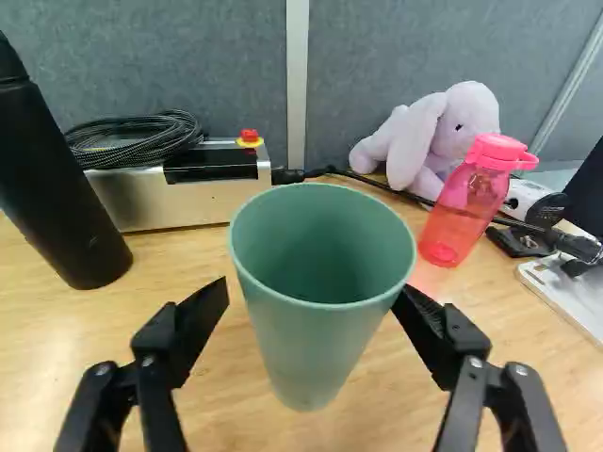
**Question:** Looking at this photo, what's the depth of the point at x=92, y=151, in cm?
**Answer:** 26 cm

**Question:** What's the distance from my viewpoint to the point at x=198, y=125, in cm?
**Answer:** 36 cm

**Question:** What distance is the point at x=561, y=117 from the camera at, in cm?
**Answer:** 70 cm

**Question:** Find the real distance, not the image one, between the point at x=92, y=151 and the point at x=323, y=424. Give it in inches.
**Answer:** 15 in

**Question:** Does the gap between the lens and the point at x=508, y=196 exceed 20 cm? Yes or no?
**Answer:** yes

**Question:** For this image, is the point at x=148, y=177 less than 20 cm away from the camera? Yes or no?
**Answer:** no

